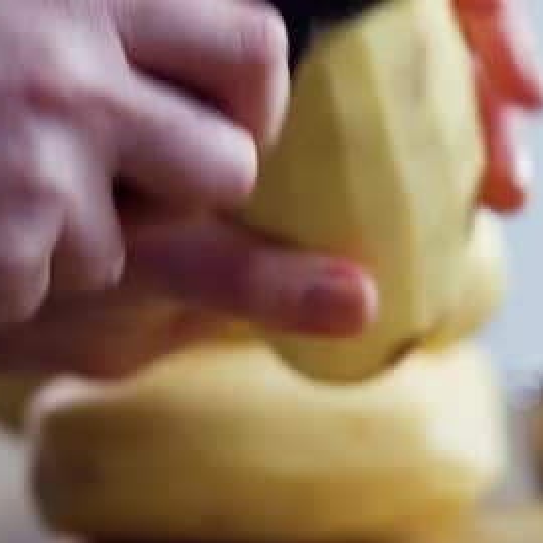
(1) Guess how far the peeled potato near column 268, row 449 is from the lens. [centimetres]
Solution: approx. 68.1 cm
(2) What is the distance between the camera and the spot at pixel column 149, row 192, in centimetres?
Solution: approx. 47.6 cm
(3) how far is it the peeled potato near column 268, row 449 to the spot at pixel column 377, row 21
[centimetres]
Solution: approx. 18.2 cm
(4) what depth is the spot at pixel column 377, row 21 at
[centimetres]
Solution: approx. 52.5 cm
(5) What is the depth value of the spot at pixel column 220, row 385, in centimetres?
Solution: approx. 69.3 cm
(6) Check: the spot at pixel column 119, row 463 nearer than 100 cm to camera?
Solution: yes
